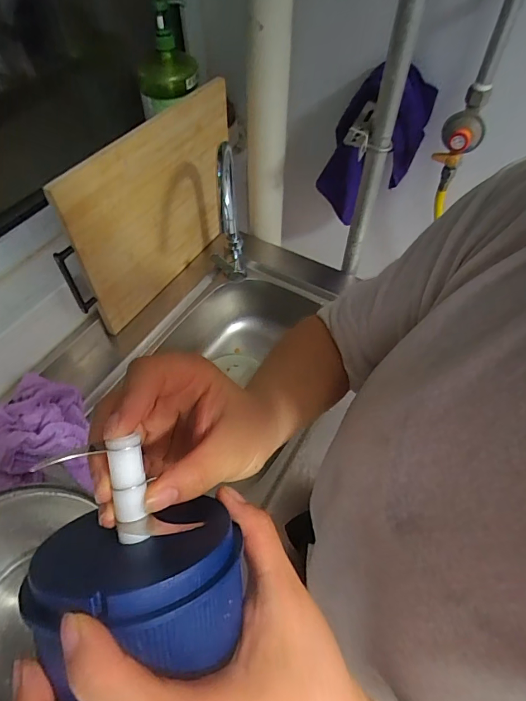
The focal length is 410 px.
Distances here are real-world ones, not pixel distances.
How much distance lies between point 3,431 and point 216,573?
0.584 meters

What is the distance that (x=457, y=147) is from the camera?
647 mm

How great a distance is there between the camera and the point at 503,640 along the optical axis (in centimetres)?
18.2

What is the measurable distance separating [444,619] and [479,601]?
0.022 m

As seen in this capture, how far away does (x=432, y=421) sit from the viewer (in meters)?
0.246

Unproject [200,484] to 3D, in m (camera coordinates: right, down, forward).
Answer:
(-0.029, 0.061, 0.189)

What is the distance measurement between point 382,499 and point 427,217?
0.676 metres

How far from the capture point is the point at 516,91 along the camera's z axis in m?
0.611

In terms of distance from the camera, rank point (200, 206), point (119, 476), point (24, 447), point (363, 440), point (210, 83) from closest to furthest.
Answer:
point (119, 476), point (363, 440), point (24, 447), point (210, 83), point (200, 206)

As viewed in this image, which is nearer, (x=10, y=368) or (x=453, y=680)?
(x=453, y=680)

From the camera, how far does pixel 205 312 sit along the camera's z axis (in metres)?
0.880

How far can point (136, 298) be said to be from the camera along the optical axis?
760 millimetres

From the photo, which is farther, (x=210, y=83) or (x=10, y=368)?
(x=210, y=83)

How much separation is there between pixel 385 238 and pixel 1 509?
75.9 cm

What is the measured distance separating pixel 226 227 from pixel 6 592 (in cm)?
55.7

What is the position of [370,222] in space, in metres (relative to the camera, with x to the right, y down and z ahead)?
(0.204, -0.243, 0.784)

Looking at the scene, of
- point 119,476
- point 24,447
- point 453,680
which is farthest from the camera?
point 24,447

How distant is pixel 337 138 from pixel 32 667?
83.1 cm

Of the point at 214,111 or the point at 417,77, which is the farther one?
the point at 214,111

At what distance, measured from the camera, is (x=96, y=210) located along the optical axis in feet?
1.973

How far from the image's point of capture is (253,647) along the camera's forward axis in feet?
0.547

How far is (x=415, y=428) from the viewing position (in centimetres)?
25.5

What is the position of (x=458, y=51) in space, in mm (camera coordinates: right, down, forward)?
(305, -466, 642)
